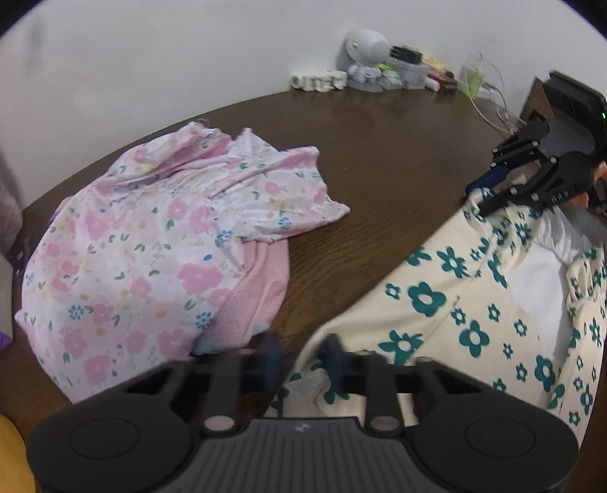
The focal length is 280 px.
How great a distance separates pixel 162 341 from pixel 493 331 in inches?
8.85

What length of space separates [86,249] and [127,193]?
5.4 centimetres

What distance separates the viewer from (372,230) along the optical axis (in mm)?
237

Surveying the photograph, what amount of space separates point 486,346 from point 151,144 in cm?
29.4

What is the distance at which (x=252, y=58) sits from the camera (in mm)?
353

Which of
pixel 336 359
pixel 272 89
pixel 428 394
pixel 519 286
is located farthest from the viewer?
pixel 272 89

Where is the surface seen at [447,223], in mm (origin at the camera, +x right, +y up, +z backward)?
(136, 47, -239)

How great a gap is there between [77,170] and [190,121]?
18.7 cm

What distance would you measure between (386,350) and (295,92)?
1.497 feet

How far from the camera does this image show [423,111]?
1.431 ft

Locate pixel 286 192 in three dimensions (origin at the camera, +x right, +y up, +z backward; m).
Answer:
(-0.013, 0.062, -0.208)

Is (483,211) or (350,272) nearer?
(350,272)

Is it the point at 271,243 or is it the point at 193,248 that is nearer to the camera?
the point at 193,248

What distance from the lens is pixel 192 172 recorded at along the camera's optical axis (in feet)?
0.62

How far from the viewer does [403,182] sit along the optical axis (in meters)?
0.28

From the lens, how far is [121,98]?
0.893 ft

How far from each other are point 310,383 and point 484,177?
28.3cm

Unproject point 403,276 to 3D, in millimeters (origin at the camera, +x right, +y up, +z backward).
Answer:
(72, -2, -194)

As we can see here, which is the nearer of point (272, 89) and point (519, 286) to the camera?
point (519, 286)

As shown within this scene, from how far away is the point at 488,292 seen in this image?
0.20 meters

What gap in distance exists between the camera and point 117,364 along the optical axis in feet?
0.39

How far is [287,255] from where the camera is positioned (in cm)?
21.0

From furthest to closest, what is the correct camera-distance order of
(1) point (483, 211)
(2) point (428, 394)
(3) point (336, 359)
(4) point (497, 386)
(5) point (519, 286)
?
1. (1) point (483, 211)
2. (5) point (519, 286)
3. (4) point (497, 386)
4. (3) point (336, 359)
5. (2) point (428, 394)
